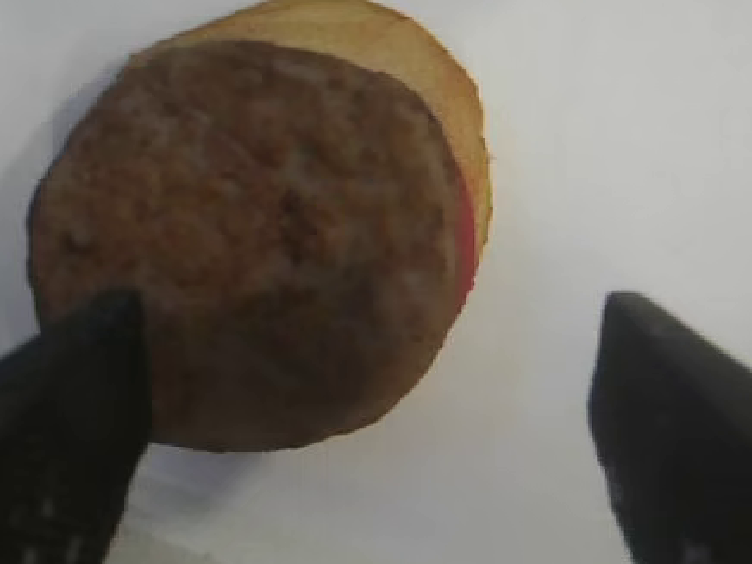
Edge to edge, the meat patty spans 9 centimetres.
